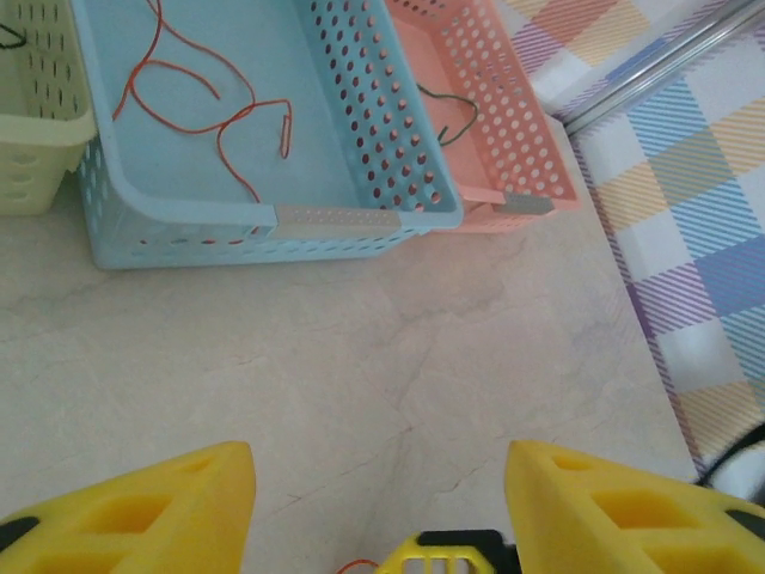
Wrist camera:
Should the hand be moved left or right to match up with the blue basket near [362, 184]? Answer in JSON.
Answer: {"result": "left"}
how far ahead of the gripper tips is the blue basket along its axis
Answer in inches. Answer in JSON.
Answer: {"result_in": 11.5}
